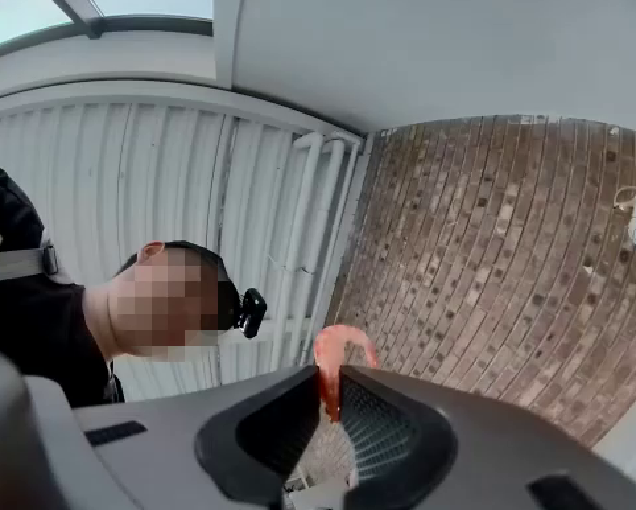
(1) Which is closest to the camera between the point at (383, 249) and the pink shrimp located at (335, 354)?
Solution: The pink shrimp located at (335, 354).
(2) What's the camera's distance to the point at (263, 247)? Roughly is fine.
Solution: 1.7m.
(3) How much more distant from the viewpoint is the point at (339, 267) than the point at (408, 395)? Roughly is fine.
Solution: 1.6m.
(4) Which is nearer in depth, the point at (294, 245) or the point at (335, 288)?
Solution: The point at (294, 245).
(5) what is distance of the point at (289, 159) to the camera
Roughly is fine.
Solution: 1.6m.
